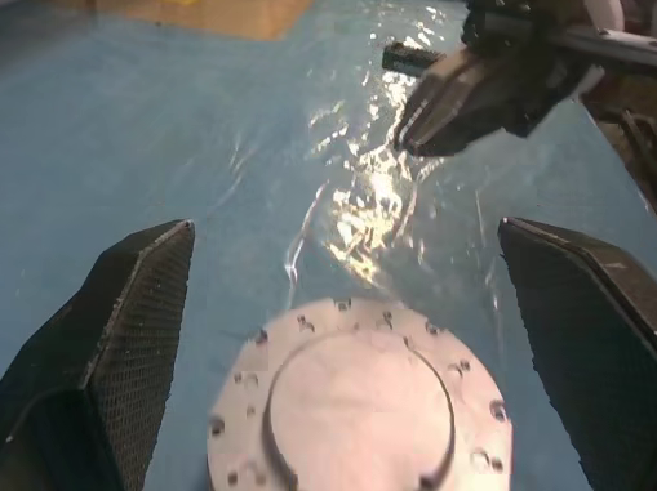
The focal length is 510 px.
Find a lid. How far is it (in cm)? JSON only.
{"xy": [354, 405], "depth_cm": 15.5}
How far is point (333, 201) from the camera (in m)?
0.336
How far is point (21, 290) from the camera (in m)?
0.245
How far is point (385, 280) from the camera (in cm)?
27.7
